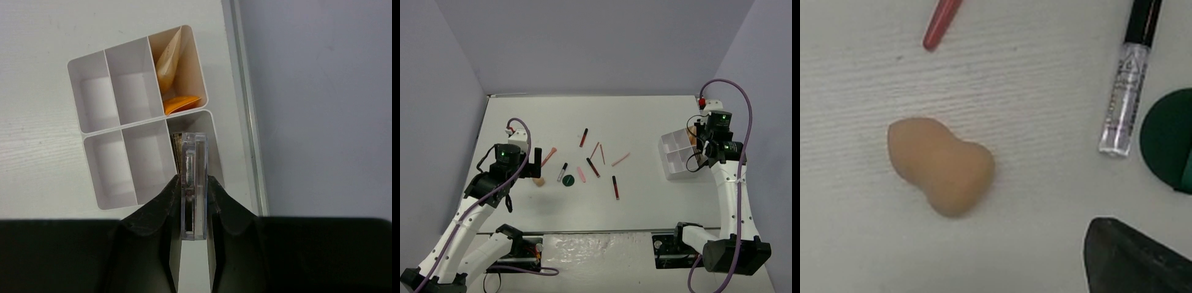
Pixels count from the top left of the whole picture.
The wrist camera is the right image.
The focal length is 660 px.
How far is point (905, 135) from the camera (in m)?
0.317
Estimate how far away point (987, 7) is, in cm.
34.2
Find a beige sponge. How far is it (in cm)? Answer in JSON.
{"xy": [942, 166], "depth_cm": 30.7}
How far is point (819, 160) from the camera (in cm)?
34.4
